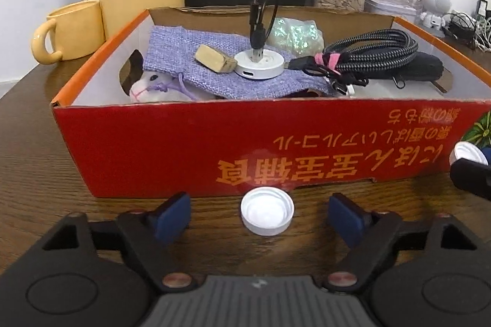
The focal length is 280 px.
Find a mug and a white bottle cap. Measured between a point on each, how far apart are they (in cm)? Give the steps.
Mug: pixel (69, 34), depth ≈ 33.9 cm
White bottle cap: pixel (267, 211), depth ≈ 15.4 cm
Gap in the image plane ≈ 34.7 cm
Depth gap = 33.9 − 15.4 = 18.5 cm
Total distance = √(gap in the image plane² + depth gap²) = √(34.7² + 18.5²) = 39.3 cm
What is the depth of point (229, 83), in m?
0.190
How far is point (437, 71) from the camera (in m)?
0.219
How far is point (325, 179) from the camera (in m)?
0.171
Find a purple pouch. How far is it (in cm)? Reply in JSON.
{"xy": [171, 51], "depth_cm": 18.4}
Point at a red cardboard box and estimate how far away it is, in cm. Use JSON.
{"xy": [262, 140], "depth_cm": 14.4}
